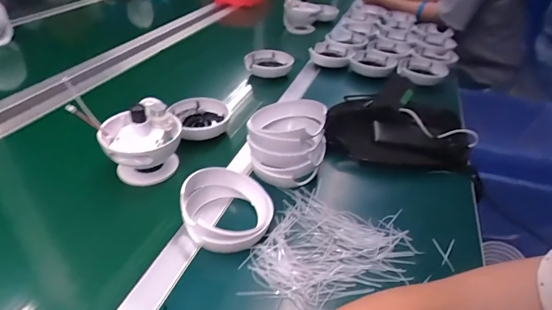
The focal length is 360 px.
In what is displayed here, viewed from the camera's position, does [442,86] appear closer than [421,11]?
Yes

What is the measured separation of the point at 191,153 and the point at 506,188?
781mm

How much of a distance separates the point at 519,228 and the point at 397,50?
1.862 ft

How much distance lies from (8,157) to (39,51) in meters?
1.389

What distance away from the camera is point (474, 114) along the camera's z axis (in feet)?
4.317

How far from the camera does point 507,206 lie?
927 mm

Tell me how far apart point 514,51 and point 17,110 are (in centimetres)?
156.6

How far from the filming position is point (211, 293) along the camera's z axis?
411mm

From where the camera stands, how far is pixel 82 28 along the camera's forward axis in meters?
1.871

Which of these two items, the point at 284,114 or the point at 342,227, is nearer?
the point at 342,227

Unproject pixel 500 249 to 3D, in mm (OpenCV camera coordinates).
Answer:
(590, 247, 949)

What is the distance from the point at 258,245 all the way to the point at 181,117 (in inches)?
13.67

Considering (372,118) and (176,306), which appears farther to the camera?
(372,118)

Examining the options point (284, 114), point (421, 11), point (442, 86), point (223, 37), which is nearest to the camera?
point (284, 114)

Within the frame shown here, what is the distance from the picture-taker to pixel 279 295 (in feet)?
1.361

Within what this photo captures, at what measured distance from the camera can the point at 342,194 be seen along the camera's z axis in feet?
1.870

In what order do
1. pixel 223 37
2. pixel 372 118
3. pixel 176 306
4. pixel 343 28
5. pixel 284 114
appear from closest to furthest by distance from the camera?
pixel 176 306
pixel 284 114
pixel 372 118
pixel 343 28
pixel 223 37

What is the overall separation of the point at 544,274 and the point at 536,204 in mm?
808

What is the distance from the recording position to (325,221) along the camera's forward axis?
0.510 meters

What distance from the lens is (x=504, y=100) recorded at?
1.342 m

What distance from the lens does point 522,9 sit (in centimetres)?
125.8

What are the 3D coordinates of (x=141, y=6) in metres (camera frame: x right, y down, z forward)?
(-0.595, -0.656, 1.599)

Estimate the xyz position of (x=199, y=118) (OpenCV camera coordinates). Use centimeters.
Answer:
(-15.1, -7.2, 71.1)
